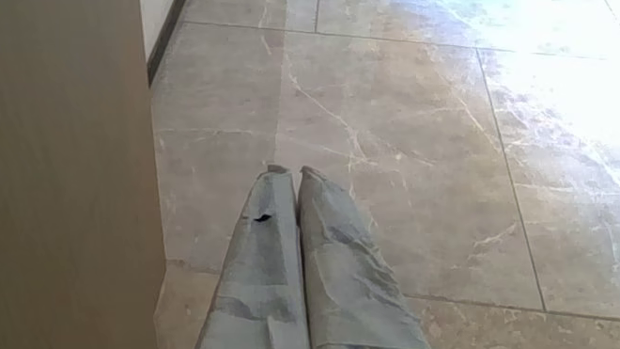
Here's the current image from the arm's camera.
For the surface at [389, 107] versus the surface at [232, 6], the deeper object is the surface at [232, 6].
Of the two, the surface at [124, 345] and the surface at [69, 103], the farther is the surface at [124, 345].
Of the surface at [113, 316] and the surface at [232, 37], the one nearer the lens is the surface at [113, 316].
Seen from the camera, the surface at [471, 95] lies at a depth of 148 centimetres.
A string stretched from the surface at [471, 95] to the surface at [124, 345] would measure 112 centimetres.
